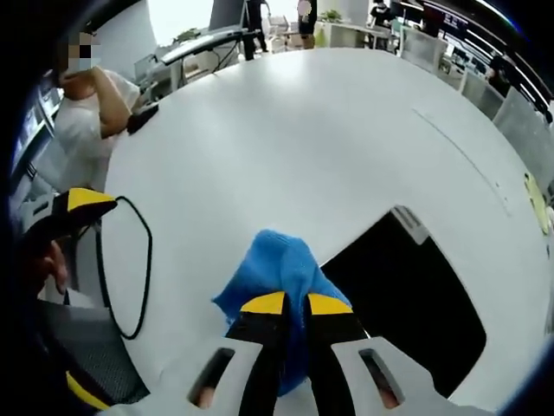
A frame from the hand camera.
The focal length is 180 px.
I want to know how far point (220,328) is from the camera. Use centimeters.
12.2 cm.
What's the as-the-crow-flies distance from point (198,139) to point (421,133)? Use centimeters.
35.2 cm.
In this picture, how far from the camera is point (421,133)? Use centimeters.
22.3 cm.
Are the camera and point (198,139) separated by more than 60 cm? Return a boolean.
False
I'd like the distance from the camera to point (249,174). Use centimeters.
19.2 cm.
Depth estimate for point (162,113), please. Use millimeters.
298 mm.
